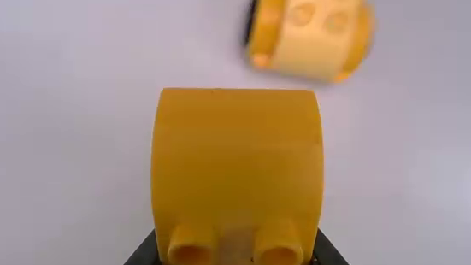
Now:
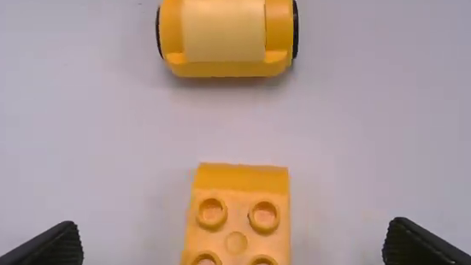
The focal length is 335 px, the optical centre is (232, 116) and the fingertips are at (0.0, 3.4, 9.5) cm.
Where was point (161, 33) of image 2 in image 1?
[253, 39]
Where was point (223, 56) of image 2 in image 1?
[301, 72]
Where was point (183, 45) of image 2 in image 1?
[272, 56]
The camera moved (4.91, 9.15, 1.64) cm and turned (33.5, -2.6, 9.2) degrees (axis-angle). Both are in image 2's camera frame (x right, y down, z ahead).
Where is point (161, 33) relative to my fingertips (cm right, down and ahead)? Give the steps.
Match in image 1: (253, 39)
Lens distortion: small
Without the rotation = (253, 39) rotated by (-33.5, 2.6, -9.2) degrees = (273, 237)
Shift in y = 237 − 33 = 204 px
Pixels from centre = 237 − 116 = 121 px
Depth = (focal length × move down − pixels from centre × move ahead) ÷ shift = (335 × 9.15 − 121 × 1.64) ÷ 204 = (3065.25 − 198.44) ÷ 204 = 2866.81 ÷ 204 = 14.1 cm
Right of the camera = (x − centre x) × depth ÷ focal length = (161 − 232) × 14.1 ÷ 335 = -3.0 cm
Down from the camera = (y − centre y) × depth ÷ focal length = (33 − 116) × 14.1 ÷ 335 = -3.5 cm
Offset = (right, down, depth) − fingertips = (-3.0, -3.5, 14.1) − (0.0, 3.4, 9.5) = (-3.0, -6.9, 4.6) cm
Is that point where the fingertips would close? no
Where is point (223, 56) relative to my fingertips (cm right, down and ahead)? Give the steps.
Match in image 1: (301, 72)
Lens distortion: small
Without the rotation = (301, 72) rotated by (-33.5, 2.6, -9.2) degrees = (333, 265)
Shift in y = 265 − 56 = 209 px
Pixels from centre = 265 − 116 = 149 px
Depth = (focal length × move down − pixels from centre × move ahead) ÷ shift = (335 × 9.15 − 149 × 1.64) ÷ 209 = (3065.25 − 244.36) ÷ 209 = 2820.89 ÷ 209 = 13.5 cm
Right of the camera = (x − centre x) × depth ÷ focal length = (223 − 232) × 13.5 ÷ 335 = -0.4 cm
Down from the camera = (y − centre y) × depth ÷ focal length = (56 − 116) × 13.5 ÷ 335 = -2.4 cm
Offset = (right, down, depth) − fingertips = (-0.4, -2.4, 13.5) − (0.0, 3.4, 9.5) = (-0.4, -5.8, 4.0) cm
Is that point where the fingertips would close? no
